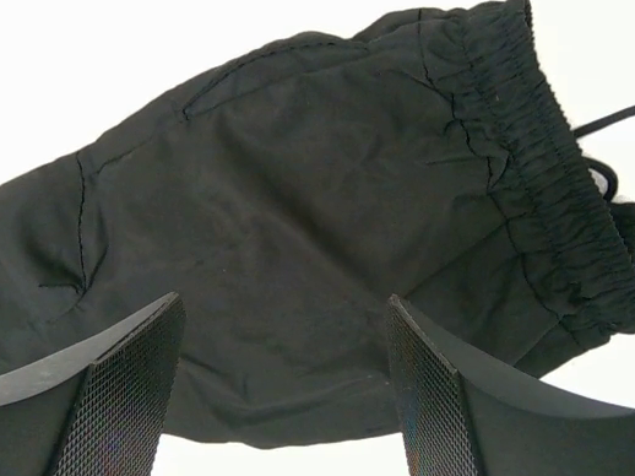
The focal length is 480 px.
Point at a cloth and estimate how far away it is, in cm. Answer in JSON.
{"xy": [303, 228], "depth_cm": 27.2}
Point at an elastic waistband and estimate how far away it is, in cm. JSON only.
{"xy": [536, 180], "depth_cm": 21.9}
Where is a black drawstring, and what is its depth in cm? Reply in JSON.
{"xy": [633, 112], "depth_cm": 23.1}
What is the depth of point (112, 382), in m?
0.10
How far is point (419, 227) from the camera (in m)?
0.25
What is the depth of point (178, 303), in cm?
14.5
